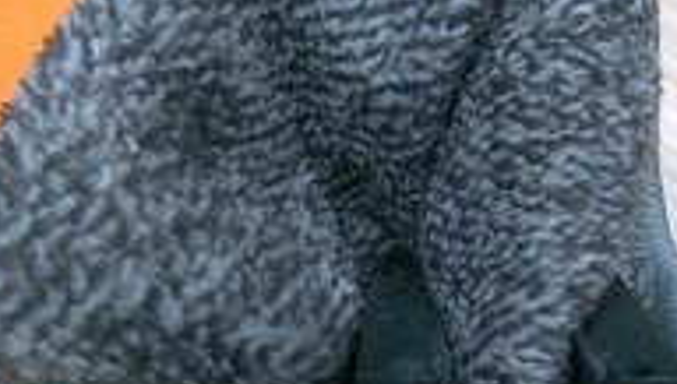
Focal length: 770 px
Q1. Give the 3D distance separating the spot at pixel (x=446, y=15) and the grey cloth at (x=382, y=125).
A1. Approx. 1.4 centimetres.

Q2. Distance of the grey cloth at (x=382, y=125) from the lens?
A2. Approx. 9.2 centimetres.

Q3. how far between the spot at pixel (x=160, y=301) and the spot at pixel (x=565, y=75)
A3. Approx. 5.1 centimetres.

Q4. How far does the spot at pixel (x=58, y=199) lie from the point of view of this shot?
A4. Approx. 8.4 centimetres.

